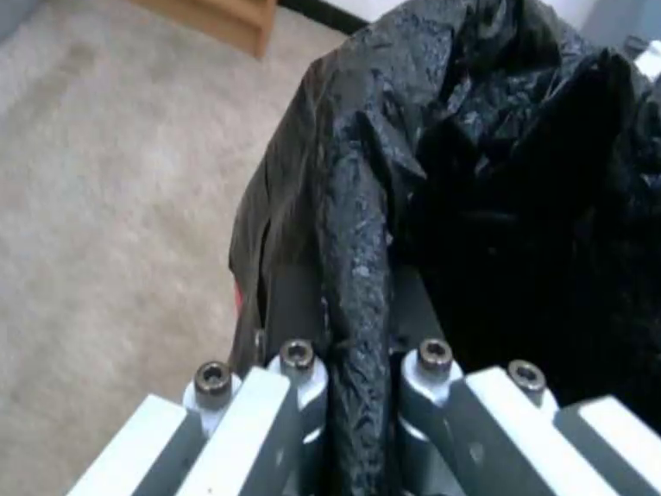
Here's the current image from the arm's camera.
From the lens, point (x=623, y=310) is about 19.4 centimetres away.
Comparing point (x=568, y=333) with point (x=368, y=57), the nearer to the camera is point (x=368, y=57).
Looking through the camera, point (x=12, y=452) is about 33.0 centimetres away.
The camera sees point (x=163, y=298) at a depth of 47.6 centimetres.
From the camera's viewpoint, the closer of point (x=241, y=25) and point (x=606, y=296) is point (x=606, y=296).
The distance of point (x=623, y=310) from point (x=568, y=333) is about 2.5 centimetres.
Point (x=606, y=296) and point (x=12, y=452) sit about 42.7 centimetres from each other.
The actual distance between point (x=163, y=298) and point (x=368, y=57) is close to 40.8 centimetres.
